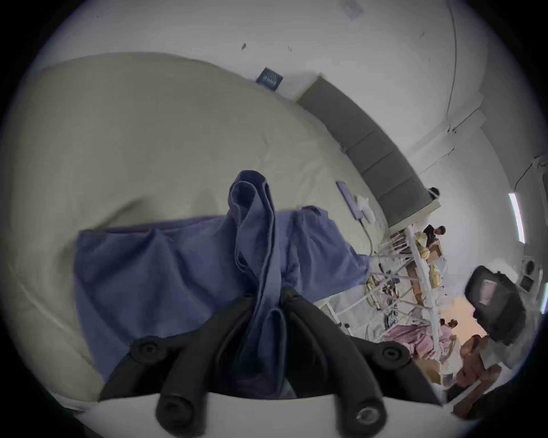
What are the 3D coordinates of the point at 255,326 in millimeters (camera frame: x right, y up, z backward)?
(-10, -60, -77)

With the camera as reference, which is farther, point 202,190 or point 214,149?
point 214,149

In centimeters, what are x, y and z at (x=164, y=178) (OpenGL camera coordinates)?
(-13.7, 5.1, -16.9)

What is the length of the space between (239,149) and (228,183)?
0.101 m

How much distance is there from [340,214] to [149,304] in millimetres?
476

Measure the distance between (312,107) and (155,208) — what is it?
3.854 feet

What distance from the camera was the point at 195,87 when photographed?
0.316 meters

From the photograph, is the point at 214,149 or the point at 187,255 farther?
the point at 214,149

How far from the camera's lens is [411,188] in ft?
1.993

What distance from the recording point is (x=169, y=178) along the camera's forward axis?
0.567 ft

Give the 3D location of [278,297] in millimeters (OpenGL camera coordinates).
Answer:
(2, -49, -93)

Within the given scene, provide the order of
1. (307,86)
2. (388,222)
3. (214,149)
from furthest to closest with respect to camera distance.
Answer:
(307,86) > (388,222) > (214,149)

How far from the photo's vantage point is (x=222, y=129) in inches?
11.40

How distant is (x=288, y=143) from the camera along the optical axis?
453 mm

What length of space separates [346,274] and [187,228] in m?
0.241

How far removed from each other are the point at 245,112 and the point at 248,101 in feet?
0.402

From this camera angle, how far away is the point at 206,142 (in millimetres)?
243

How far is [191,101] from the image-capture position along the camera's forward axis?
274mm

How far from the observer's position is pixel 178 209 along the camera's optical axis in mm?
165

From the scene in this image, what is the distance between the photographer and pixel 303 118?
2.477ft

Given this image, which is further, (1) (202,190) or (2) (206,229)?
(1) (202,190)

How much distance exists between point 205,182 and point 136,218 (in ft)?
0.345

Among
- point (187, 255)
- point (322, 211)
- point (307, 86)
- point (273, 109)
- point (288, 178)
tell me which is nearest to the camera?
point (187, 255)
